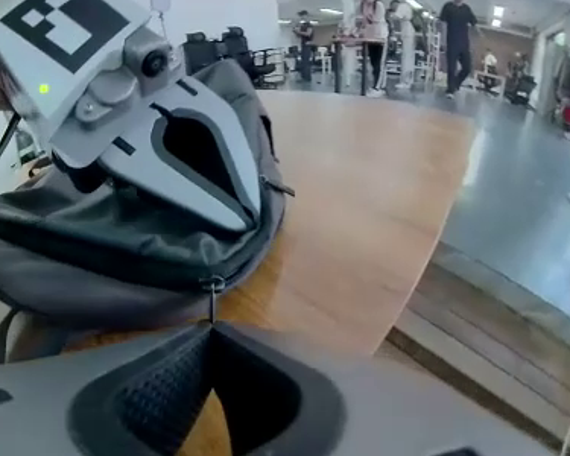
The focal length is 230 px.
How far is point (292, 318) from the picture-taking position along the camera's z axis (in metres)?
0.16

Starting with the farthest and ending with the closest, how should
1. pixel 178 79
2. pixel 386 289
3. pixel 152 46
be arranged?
pixel 386 289 → pixel 178 79 → pixel 152 46

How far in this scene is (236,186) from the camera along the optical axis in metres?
0.15

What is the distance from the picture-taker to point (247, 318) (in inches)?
6.21

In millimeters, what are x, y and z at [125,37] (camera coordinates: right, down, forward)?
(-81, -108, 82)

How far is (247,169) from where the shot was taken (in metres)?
0.15

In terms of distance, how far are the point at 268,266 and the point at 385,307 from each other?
0.09m

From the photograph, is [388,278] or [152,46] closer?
[152,46]

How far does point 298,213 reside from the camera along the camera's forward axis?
0.25 meters

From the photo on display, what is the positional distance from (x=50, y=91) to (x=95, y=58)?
30 mm

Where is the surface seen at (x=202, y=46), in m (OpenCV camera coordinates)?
(-1.041, -2.692, 2.651)

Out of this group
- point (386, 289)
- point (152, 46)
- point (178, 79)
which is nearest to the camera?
point (152, 46)

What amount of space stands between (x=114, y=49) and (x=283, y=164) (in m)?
0.28

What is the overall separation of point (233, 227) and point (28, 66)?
151 millimetres

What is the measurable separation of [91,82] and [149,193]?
0.07 meters

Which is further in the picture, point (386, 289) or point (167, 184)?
point (386, 289)

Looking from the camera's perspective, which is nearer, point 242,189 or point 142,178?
point 142,178

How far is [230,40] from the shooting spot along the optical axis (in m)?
2.88

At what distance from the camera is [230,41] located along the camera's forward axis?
2.89 m

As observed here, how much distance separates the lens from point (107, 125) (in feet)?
0.32

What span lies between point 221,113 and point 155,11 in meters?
3.16

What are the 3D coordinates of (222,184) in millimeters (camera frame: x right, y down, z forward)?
(-42, -30, 151)

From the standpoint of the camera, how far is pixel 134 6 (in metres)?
0.08
